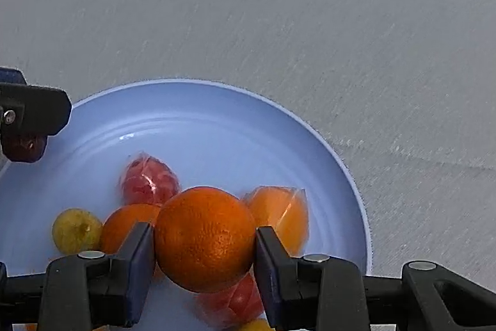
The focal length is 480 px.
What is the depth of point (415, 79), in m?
0.323
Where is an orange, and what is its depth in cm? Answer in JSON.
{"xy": [203, 227], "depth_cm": 13.4}
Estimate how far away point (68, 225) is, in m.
0.234
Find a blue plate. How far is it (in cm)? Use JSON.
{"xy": [228, 137], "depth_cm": 28.4}
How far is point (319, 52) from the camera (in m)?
0.339
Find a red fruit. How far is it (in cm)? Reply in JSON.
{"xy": [146, 181], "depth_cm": 23.9}
